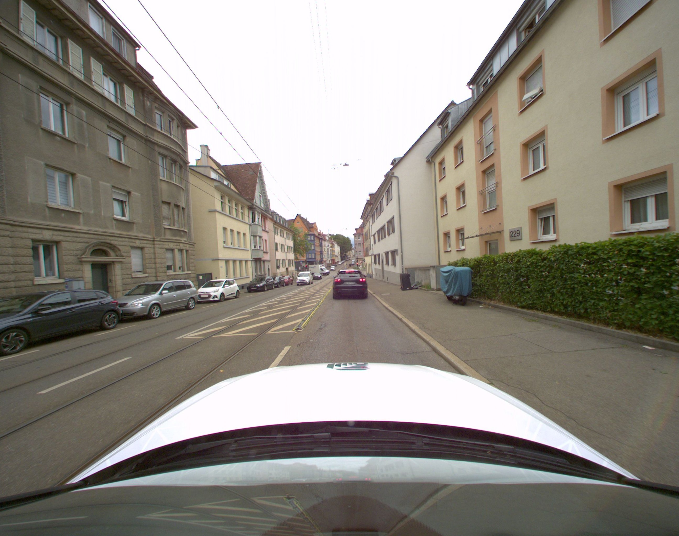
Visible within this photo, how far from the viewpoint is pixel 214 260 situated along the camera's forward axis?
24.0 metres

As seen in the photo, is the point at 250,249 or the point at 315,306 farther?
the point at 250,249

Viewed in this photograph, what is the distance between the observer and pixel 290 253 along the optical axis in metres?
56.1

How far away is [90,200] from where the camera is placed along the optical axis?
41.3 ft

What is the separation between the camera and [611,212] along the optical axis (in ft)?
23.0

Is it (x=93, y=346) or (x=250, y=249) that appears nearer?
(x=93, y=346)

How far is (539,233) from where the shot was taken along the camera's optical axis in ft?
32.6

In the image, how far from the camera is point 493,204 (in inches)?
497

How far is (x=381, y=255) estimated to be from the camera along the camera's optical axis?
30.4 metres

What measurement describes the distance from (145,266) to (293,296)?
9222mm

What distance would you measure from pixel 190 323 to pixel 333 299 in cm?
717

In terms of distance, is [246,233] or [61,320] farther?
[246,233]

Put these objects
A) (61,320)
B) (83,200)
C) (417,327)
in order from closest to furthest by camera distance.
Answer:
(417,327)
(61,320)
(83,200)

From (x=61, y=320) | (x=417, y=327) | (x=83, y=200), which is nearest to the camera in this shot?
(x=417, y=327)

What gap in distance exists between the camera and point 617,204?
6.97 meters

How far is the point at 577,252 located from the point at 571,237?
4.27m

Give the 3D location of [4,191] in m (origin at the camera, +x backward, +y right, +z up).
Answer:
(-9.32, -12.47, 2.71)

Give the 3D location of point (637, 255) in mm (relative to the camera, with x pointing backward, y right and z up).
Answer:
(-4016, 4634, 178)

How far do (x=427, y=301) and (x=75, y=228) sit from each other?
53.2 ft

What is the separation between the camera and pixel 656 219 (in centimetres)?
642

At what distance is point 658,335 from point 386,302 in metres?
8.31

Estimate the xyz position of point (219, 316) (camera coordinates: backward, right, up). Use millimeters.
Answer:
(-10713, -5276, -2070)

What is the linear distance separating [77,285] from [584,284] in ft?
51.8
